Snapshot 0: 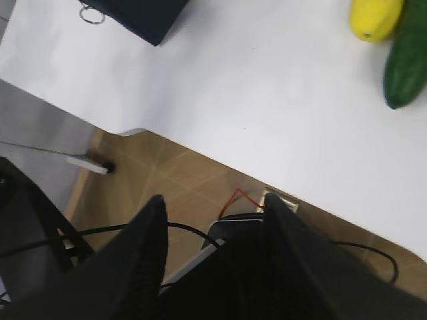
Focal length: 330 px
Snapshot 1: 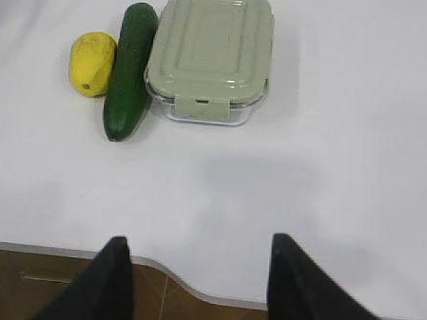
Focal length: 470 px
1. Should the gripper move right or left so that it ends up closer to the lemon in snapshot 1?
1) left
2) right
1
